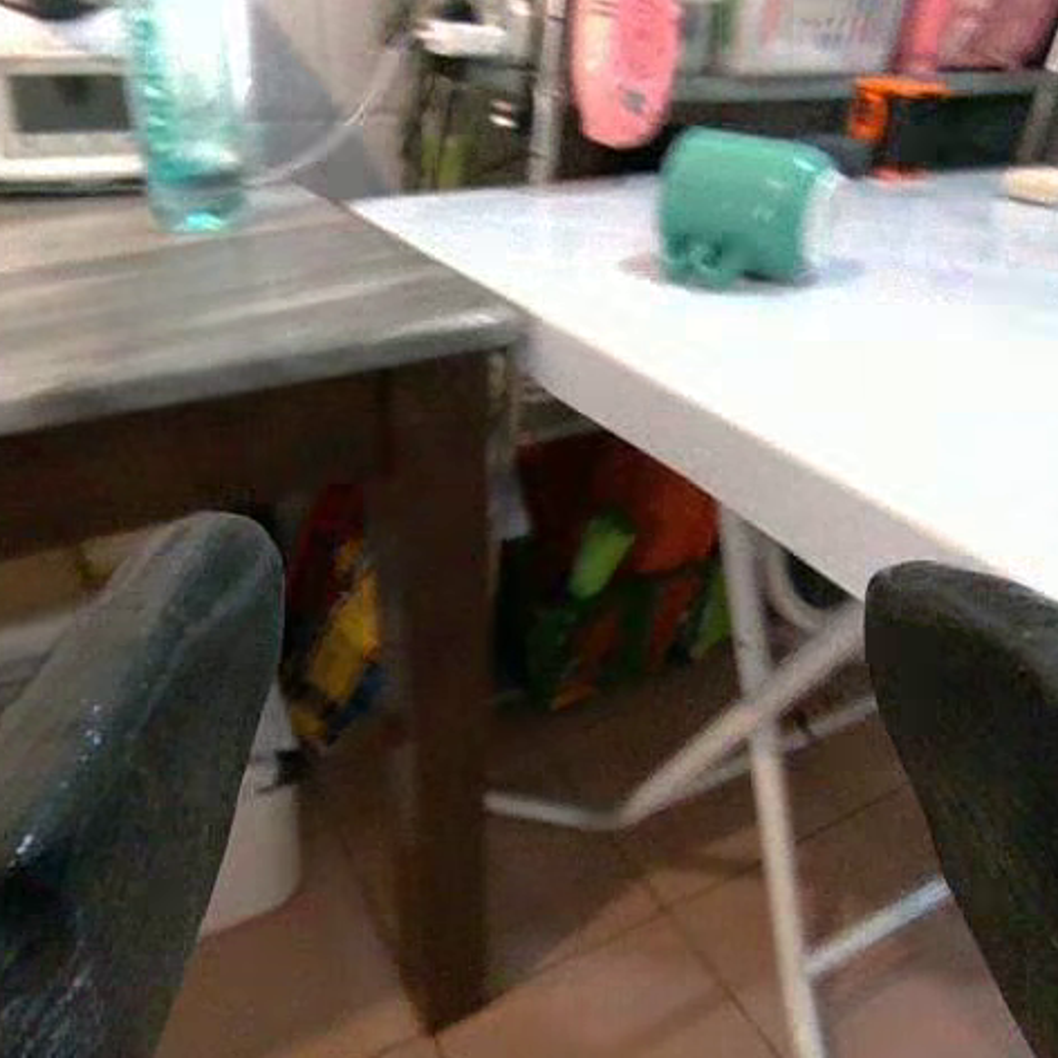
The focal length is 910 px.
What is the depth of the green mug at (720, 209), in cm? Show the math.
True span ≈ 10.0 cm
Edge pixels: (661, 201), (827, 226)
Span in the image = √((827 − 661)² + (226 − 201)²) = 168 px
Distance = focal length × true span ÷ span in the image = 910 × 10.0 ÷ 168 = 54.2 cm
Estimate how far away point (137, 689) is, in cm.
6.6
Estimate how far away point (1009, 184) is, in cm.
83.5
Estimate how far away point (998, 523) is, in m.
0.303
